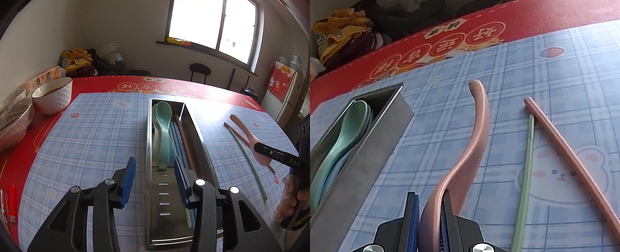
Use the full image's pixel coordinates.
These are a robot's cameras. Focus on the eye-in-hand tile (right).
Question: Measure point [494, 3] to the green chopstick seen at [524, 180], straight line.
A: 62 cm
B: 99 cm
Answer: B: 99 cm

Question: quick q: the green chopstick seen at [524, 180] under 38 cm from the cam?
A: Yes
B: No
Answer: A: Yes

Question: camera to point [540, 18] longer than camera to point [320, 173]?
A: No
B: Yes
Answer: B: Yes

Question: Checking: how far is point [518, 14] from my camera right now?
A: 42 cm
B: 24 cm
C: 13 cm
D: 8 cm
Answer: A: 42 cm

Question: Of the two, point [494, 3] and point [566, 148], which is closest to the camera?
A: point [566, 148]
B: point [494, 3]
Answer: A: point [566, 148]

Question: How far does the camera sit from point [601, 149]?
A: 9 cm
B: 17 cm
C: 5 cm
Answer: B: 17 cm

